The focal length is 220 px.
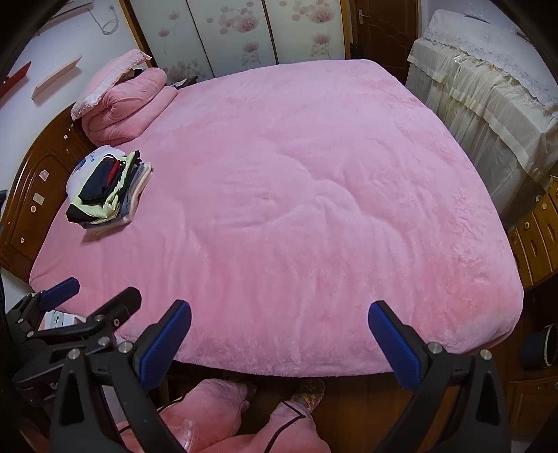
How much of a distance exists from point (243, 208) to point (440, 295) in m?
0.477

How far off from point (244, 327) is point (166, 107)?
1.545m

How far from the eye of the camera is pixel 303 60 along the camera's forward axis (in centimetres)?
155.0

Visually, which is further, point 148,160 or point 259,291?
point 148,160

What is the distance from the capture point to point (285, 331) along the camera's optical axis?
14.01 inches

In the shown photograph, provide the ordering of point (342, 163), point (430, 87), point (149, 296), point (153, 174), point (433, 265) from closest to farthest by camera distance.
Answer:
point (433, 265)
point (149, 296)
point (342, 163)
point (153, 174)
point (430, 87)

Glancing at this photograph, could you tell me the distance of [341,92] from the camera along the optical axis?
2.541ft

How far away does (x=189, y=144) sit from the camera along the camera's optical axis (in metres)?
0.740

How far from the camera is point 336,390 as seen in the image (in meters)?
0.669

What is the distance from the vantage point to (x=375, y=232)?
415 mm

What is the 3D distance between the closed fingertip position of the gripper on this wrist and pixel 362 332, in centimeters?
27.4

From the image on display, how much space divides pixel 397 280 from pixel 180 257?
1.554 feet

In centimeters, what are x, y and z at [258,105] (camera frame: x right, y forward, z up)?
(-9.9, 80.9, 58.6)

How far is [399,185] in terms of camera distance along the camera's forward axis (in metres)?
0.461

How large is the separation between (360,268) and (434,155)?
1.492ft

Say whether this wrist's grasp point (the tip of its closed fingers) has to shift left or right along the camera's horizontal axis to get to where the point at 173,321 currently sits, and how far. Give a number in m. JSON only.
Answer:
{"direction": "left", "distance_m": 0.057}

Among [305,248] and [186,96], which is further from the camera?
[186,96]

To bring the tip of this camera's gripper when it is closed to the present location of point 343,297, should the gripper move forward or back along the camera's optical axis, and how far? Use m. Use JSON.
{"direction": "forward", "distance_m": 0.235}

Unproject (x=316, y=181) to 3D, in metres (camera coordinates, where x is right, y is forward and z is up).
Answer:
(0.089, 0.515, 0.142)

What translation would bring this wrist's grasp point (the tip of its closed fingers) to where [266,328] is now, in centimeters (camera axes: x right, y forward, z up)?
(-2.7, 23.5, -12.6)

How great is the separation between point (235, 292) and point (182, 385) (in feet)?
2.733

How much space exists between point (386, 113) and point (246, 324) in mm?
831

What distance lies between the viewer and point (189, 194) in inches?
22.75

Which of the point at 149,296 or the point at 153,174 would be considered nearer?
the point at 149,296

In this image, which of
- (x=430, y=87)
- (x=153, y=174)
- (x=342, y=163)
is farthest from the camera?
(x=430, y=87)

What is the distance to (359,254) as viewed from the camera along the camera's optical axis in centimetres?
39.9

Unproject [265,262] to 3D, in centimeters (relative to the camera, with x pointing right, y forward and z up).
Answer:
(-3.1, 42.6, -4.8)
